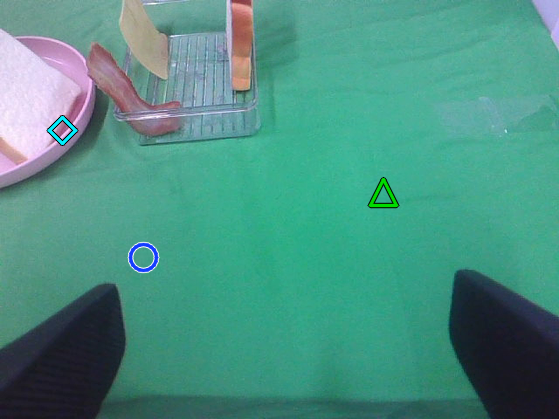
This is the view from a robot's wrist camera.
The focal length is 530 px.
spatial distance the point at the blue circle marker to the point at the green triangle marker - 7.4 inches
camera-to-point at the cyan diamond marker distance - 18.0 inches
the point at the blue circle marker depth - 15.3 inches
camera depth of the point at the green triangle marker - 16.3 inches
